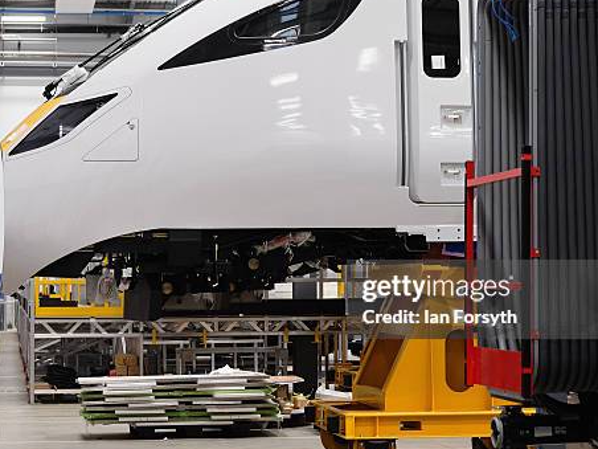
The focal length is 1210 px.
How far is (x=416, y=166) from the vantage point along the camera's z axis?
878 centimetres

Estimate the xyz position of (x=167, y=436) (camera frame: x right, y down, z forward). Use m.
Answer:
(-1.27, 2.03, 11.67)

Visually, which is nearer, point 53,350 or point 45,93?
point 45,93

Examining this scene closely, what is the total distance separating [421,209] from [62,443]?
4360mm

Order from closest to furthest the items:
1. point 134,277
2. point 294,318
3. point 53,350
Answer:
point 134,277 → point 294,318 → point 53,350

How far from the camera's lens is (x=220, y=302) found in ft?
45.9

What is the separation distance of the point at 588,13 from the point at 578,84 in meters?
0.27

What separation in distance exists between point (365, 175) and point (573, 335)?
14.5 ft

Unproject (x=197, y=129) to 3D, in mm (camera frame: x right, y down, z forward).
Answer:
(-737, -694, 8822)

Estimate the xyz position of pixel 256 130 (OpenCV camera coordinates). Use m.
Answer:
(-0.31, -0.68, 8.81)

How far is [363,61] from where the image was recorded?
882 centimetres

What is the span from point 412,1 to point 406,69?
20.0 inches

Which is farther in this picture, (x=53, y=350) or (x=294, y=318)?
(x=53, y=350)

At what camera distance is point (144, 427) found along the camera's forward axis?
454 inches

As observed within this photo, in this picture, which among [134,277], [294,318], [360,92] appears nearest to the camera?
[360,92]

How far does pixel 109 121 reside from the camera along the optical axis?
9003 millimetres

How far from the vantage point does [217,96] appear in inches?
348

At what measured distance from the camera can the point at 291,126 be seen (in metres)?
8.80

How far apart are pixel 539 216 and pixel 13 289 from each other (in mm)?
6082

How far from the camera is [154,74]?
352 inches

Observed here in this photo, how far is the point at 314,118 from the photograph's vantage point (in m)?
8.80

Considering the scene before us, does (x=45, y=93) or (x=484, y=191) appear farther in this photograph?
(x=45, y=93)

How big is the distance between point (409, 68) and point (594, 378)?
4.68m
